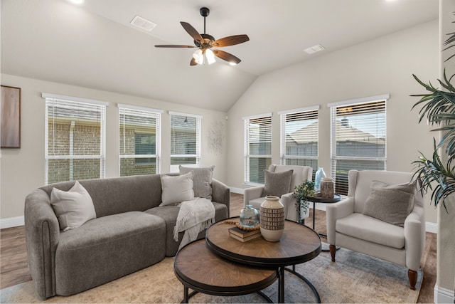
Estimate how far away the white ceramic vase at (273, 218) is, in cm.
178.1
